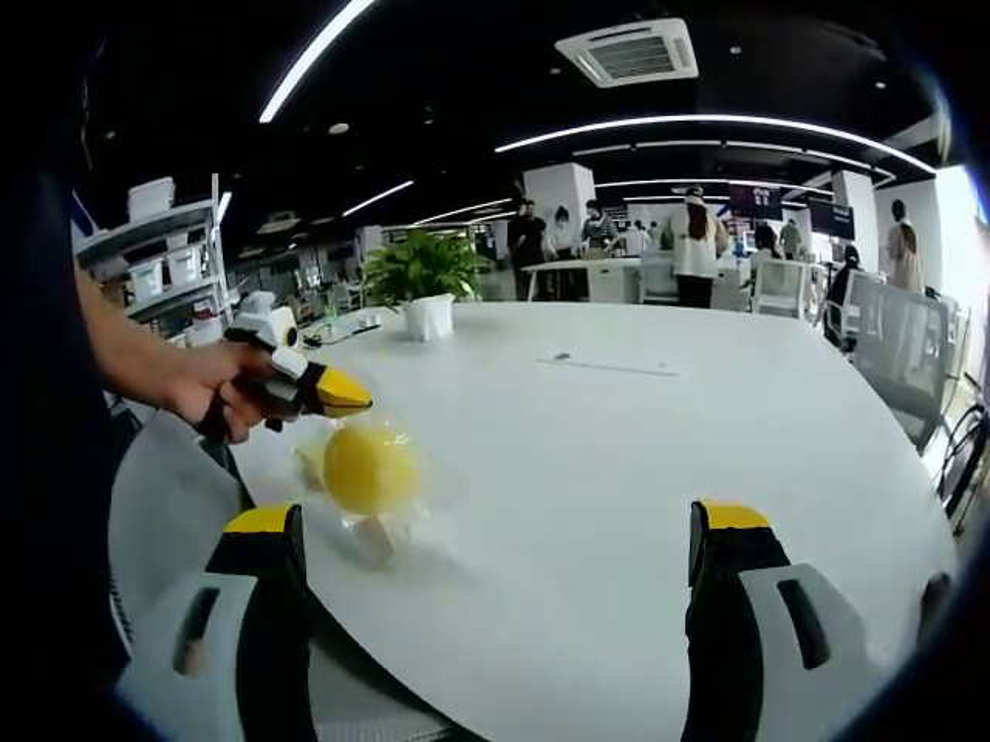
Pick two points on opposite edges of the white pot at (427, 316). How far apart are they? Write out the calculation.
True size ≈ 13.3 cm
Opposite edges: (407, 323), (451, 314)
Size in the image = √((451 - 407)² + (323 - 314)²) = 45 px
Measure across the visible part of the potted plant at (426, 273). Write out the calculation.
True size ≈ 27.3 cm
Opposite edges: (397, 307), (460, 236)
Size in the image = √((460 - 397)² + (307 - 236)²) = 95 px
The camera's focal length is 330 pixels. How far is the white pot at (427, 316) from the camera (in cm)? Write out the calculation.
Depth = focal length × true size / size in the image = 330 × 13.3 / 45 = 97.5 cm
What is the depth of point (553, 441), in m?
0.394
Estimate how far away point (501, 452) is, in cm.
38.9
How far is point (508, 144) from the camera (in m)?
3.819
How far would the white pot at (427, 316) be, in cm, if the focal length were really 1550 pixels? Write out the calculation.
Depth = focal length × true size / size in the image = 1550 × 13.3 / 45 = 458.1 cm
